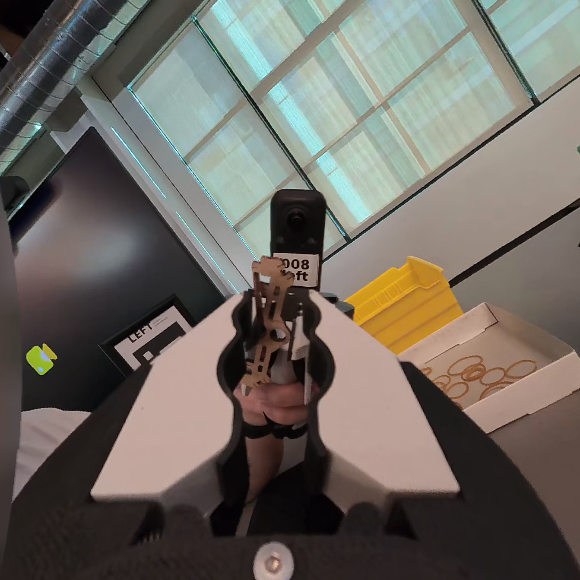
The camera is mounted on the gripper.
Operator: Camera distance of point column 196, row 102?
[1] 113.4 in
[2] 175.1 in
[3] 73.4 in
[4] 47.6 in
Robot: 1
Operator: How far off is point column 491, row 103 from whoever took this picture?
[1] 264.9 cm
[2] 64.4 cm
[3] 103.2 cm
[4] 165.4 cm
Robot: 1
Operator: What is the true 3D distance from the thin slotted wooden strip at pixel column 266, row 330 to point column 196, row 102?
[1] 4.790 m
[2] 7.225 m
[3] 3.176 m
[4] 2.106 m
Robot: 3
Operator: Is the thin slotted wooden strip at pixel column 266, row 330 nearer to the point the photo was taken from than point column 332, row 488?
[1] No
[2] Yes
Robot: 1
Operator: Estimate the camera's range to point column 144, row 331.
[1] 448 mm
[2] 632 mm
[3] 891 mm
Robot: 3
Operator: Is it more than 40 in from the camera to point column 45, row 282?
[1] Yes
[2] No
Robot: 1
